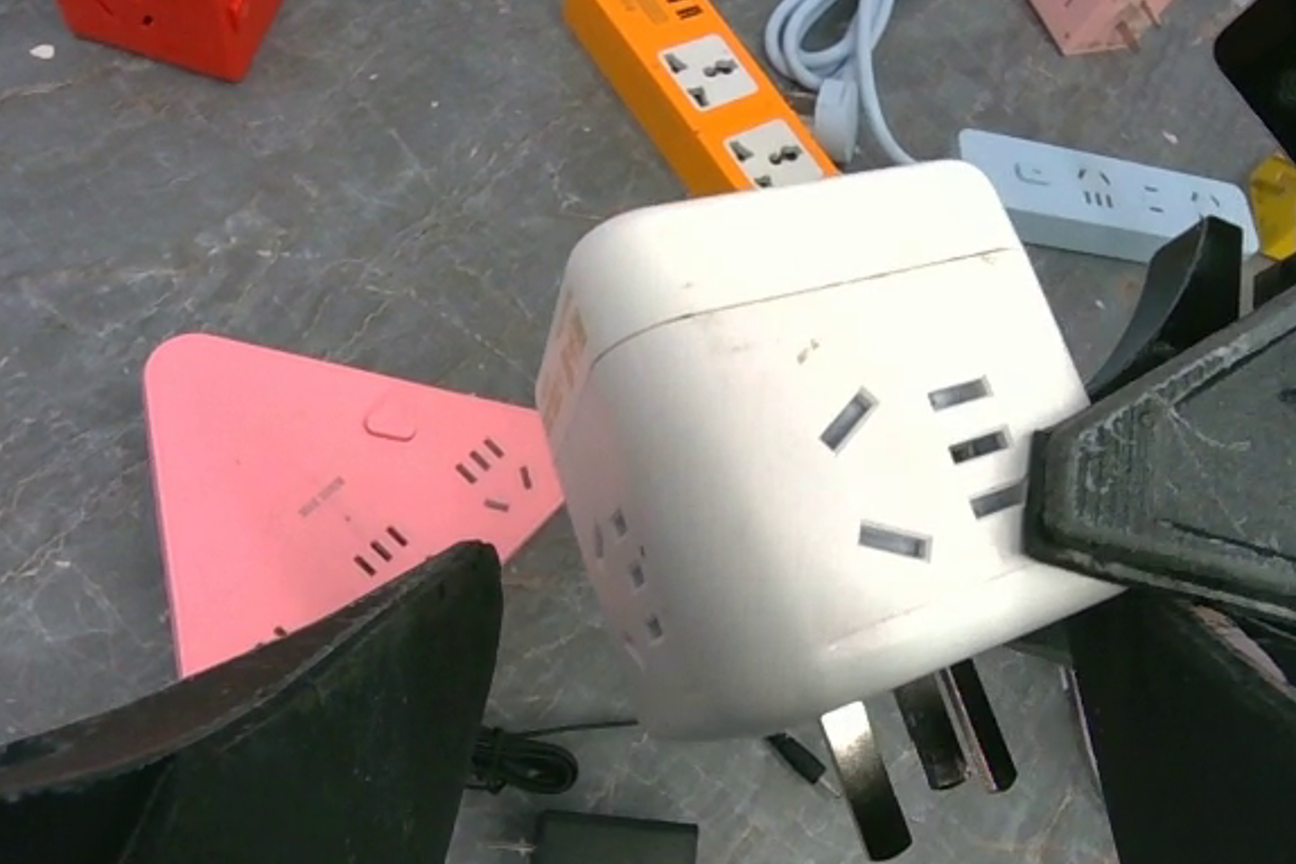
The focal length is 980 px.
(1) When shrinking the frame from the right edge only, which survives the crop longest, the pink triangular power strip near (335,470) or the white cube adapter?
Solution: the pink triangular power strip
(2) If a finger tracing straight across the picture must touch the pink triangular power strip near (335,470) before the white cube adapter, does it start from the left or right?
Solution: left
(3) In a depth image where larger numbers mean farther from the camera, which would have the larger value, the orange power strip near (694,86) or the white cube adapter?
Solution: the orange power strip
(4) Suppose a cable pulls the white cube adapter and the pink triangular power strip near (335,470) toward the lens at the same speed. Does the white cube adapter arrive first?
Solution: yes
